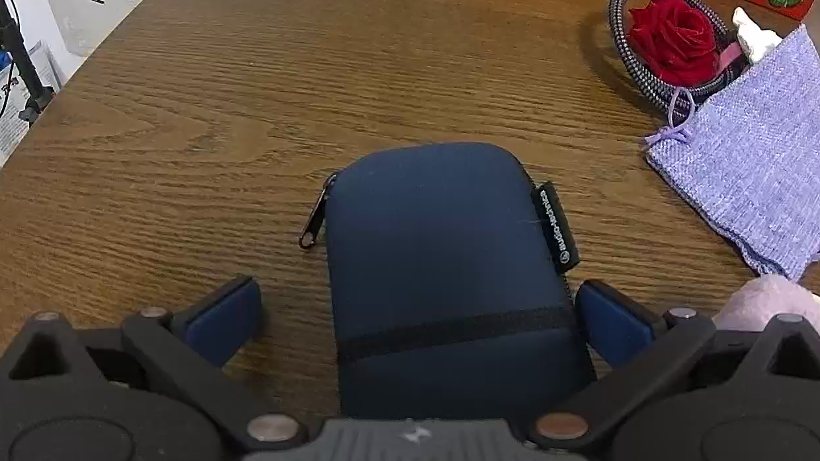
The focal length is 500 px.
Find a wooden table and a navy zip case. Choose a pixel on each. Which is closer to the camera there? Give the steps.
Wooden table: pixel (288, 39), depth: about 25.4 cm
Navy zip case: pixel (447, 271), depth: about 13.3 cm
Compare the depths: 13.3 < 25.4
Answer: navy zip case
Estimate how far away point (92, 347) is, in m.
0.077
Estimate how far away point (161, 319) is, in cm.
9.2
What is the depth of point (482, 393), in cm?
11.1
